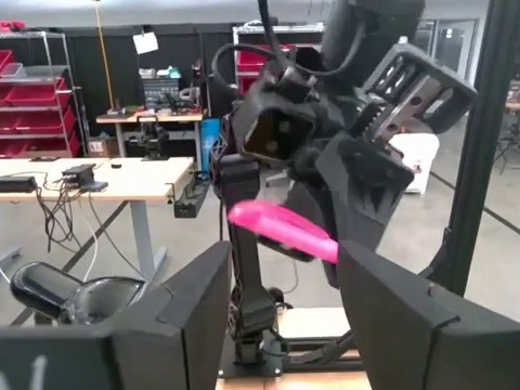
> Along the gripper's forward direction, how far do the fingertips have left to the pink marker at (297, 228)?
7.3 cm.
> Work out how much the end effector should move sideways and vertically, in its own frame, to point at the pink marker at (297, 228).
1.2 cm to the right and 2.3 cm down.
